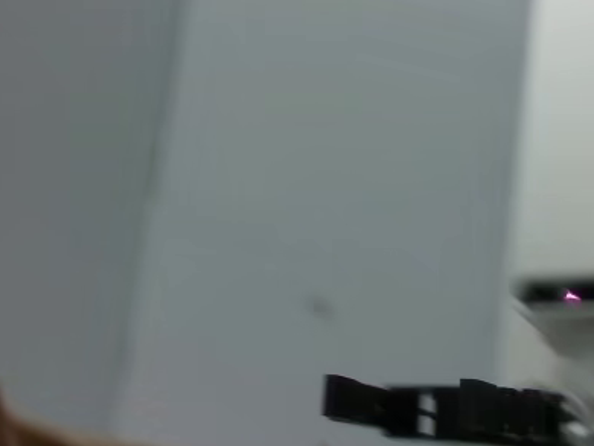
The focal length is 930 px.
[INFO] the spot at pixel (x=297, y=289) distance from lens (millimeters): 839
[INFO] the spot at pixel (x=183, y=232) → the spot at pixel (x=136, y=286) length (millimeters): 63
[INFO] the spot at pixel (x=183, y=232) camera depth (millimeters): 817
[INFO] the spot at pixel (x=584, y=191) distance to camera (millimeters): 999
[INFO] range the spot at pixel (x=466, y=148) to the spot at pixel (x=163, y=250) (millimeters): 304
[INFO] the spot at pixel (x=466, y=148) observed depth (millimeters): 890
